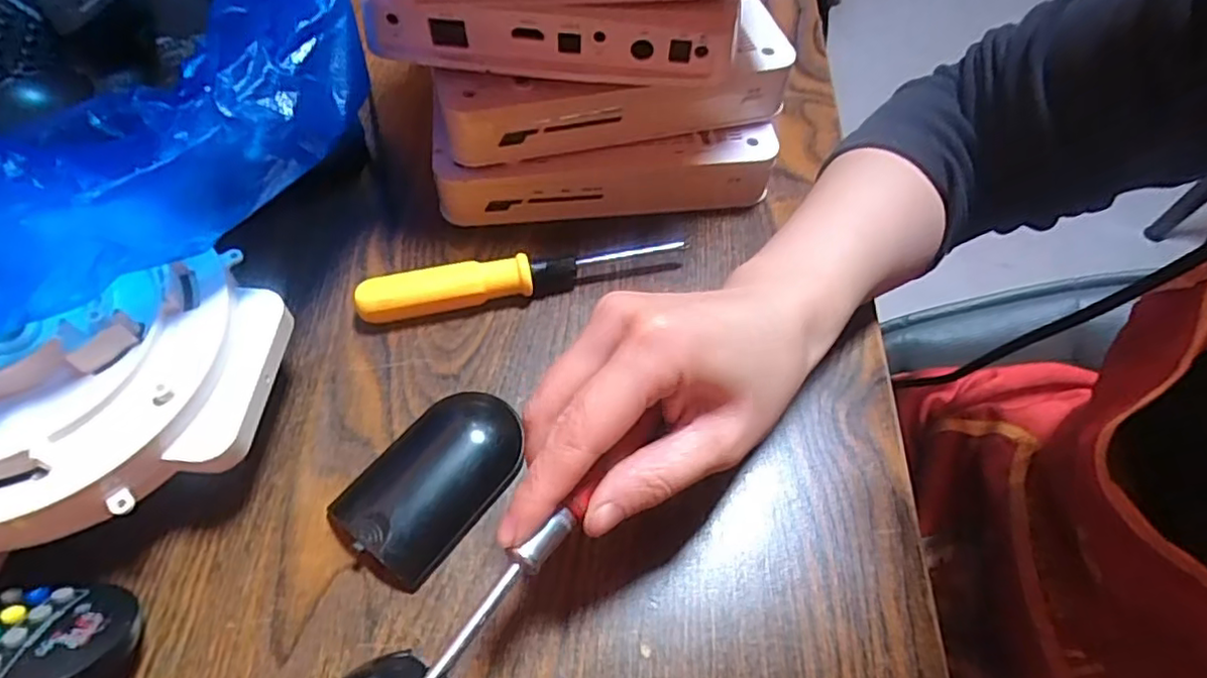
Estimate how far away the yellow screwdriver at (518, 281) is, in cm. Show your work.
Edges: (354, 305), (686, 247)
Actual span across the line of sight ≈ 16.5 cm
Span in pixels = sqrt((686 - 354)^2 + (305 - 247)^2) = 337 px
Focal length ≈ 640 px
Depth = focal length * actual span / span in pixels = 640 * 16.5 / 337 = 31.3 cm
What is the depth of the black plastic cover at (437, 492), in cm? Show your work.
Edges: (507, 402), (360, 554)
Actual span across the line of sight ≈ 8.7 cm
Span in pixels = sqrt((507 - 360)^2 + (554 - 402)^2) = 211 px
Depth = focal length * actual span / span in pixels = 640 * 8.7 / 211 = 26.4 cm
